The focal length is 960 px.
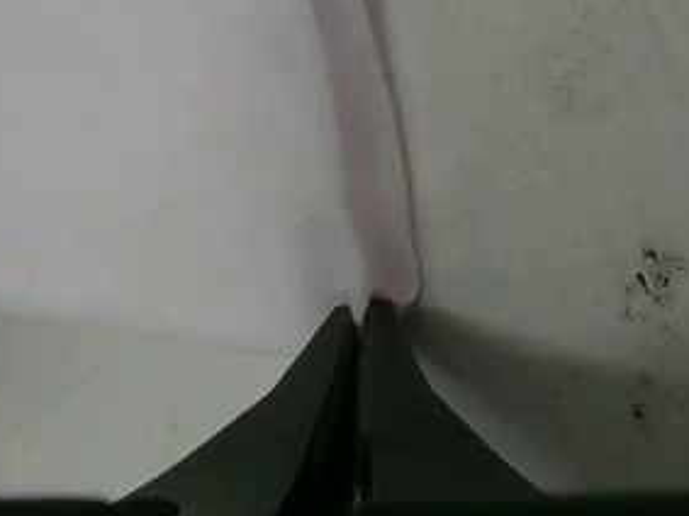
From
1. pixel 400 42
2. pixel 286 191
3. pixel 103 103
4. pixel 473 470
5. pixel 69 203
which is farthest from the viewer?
pixel 69 203

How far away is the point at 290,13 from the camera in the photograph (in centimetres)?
14.3

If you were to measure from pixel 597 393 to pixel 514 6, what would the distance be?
5.1cm

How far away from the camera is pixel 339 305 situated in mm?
152

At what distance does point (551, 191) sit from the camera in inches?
4.77

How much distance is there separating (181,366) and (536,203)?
0.363 ft

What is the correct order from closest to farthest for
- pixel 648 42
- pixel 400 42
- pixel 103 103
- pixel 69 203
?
pixel 648 42 < pixel 400 42 < pixel 103 103 < pixel 69 203

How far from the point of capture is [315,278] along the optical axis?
6.11 inches

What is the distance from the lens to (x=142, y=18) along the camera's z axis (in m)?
0.180

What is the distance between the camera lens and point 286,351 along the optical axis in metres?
0.169

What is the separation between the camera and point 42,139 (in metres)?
0.228

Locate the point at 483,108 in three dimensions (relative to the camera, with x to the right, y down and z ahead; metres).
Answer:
(0.019, -0.020, 0.127)

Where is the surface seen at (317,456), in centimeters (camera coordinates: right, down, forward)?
(-0.2, 1.8, 9.1)

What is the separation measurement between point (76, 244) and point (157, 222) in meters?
0.040

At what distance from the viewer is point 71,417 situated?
26.8 centimetres

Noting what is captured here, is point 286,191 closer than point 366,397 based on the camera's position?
No

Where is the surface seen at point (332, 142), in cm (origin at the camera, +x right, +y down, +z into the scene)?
(-0.2, -1.7, 14.2)

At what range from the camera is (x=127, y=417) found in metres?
0.239

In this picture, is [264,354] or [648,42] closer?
[648,42]

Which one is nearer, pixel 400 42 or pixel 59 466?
pixel 400 42

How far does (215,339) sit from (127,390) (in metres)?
0.060

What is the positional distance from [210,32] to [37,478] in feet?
0.618
